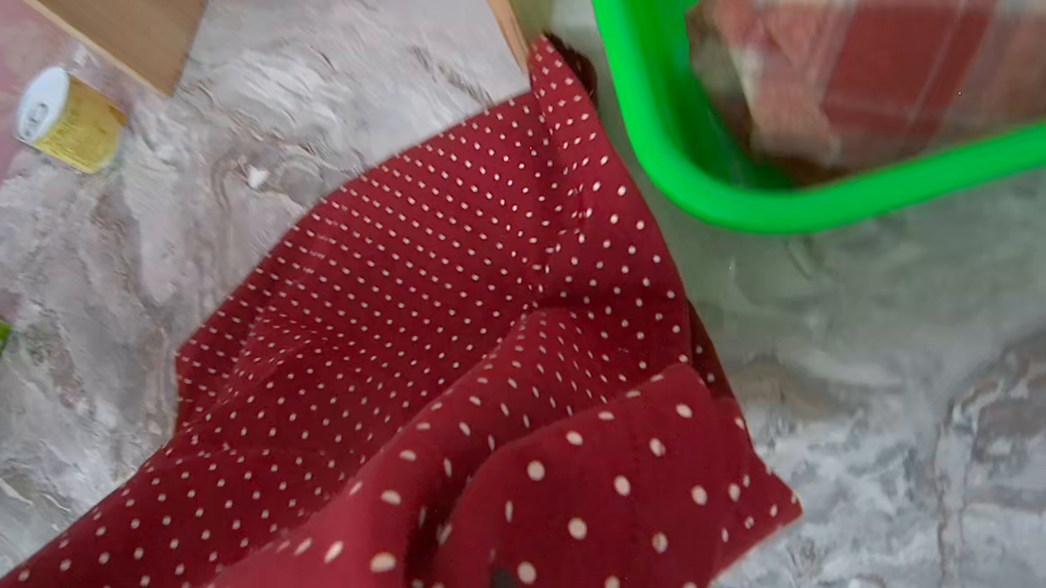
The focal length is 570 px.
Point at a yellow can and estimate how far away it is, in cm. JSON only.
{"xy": [72, 121], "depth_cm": 53.7}
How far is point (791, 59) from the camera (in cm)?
27.1
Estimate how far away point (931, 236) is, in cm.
29.2
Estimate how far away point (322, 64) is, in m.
0.504
